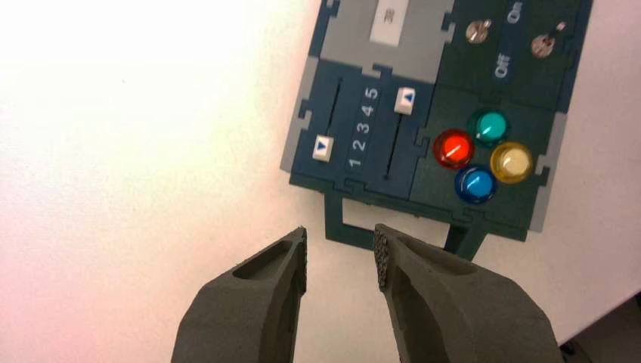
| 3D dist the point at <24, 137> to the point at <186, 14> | 23.8 cm |
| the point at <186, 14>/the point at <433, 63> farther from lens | The point at <186, 14> |
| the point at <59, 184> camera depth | 37.6 cm |
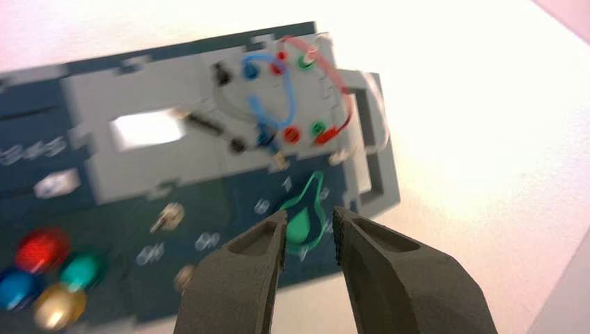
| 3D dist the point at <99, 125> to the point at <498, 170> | 44.0 cm |
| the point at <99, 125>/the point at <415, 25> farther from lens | The point at <415, 25> |
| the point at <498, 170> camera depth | 37.5 cm |
